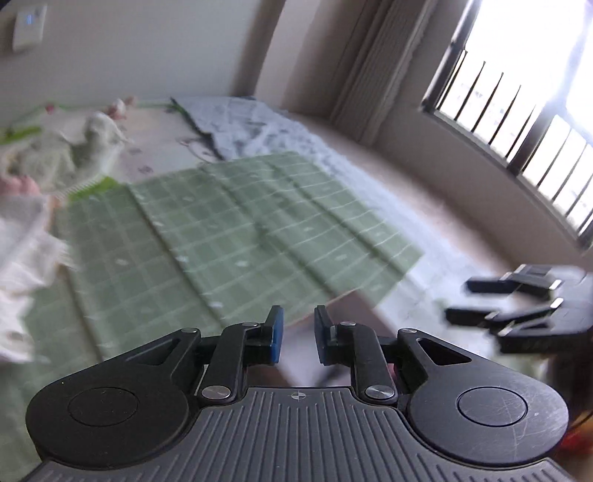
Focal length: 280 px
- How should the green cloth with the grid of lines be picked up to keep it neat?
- Grip it gently by an edge or corner and lift it slowly so it doesn't bunch up.
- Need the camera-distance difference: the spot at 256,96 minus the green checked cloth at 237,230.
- 748 millimeters.
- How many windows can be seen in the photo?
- There is one window in view.
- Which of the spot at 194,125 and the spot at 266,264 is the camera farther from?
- The spot at 194,125.
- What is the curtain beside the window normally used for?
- It is normally used to block light and give privacy.
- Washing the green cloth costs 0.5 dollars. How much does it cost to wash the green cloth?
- It costs 0.5 dollars to wash the green cloth.
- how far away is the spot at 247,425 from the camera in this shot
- 50 millimeters.
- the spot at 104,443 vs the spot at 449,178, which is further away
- The spot at 449,178.
